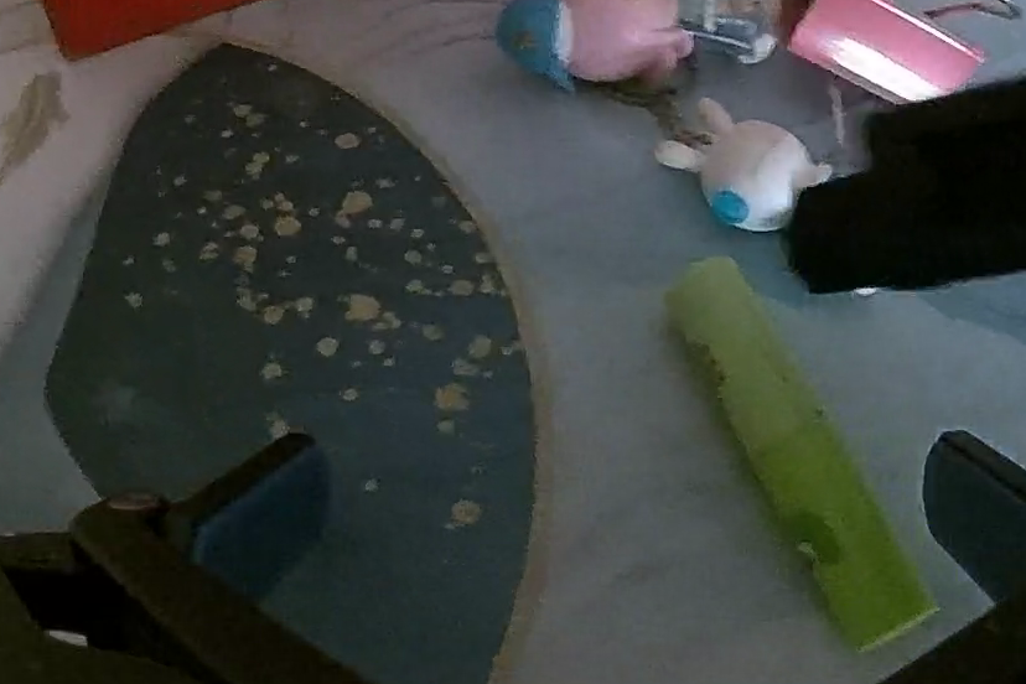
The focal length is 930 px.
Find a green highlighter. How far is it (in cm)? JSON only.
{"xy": [827, 509], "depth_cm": 15.6}
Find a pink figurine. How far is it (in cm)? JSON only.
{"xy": [600, 17], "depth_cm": 21.6}
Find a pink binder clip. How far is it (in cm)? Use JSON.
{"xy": [840, 22], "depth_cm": 22.0}
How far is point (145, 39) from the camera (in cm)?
23.7
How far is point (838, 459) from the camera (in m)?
0.16
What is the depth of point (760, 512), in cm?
16.7
